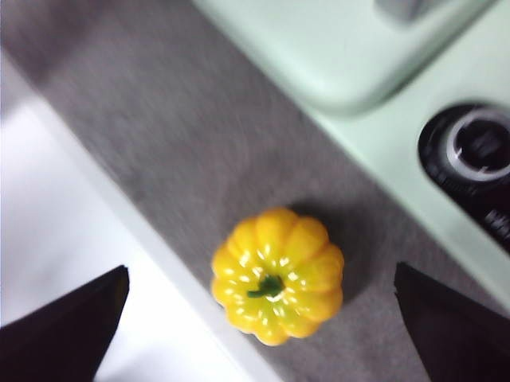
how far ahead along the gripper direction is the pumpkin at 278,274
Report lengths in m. ~0.077 m
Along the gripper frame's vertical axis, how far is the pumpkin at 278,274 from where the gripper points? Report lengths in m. 0.052 m down
